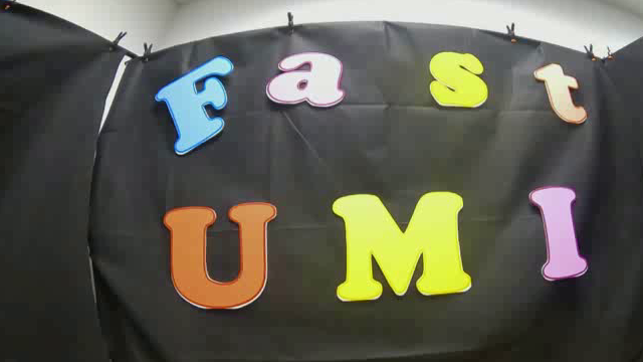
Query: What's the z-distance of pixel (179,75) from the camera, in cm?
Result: 94.4 cm.
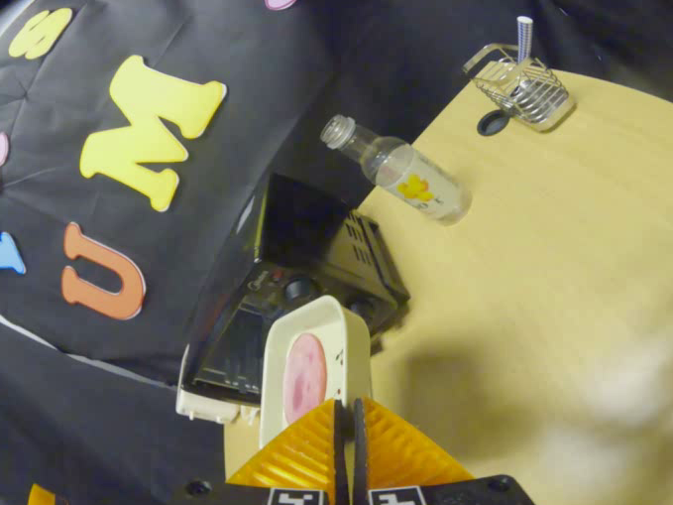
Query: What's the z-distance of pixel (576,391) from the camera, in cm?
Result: 16.7 cm.
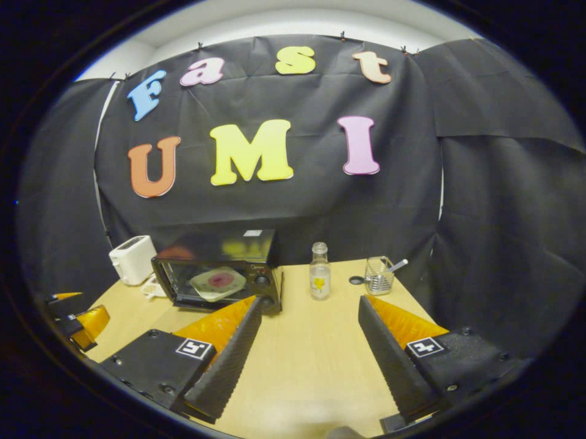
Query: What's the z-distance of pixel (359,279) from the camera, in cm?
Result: 60.1 cm.
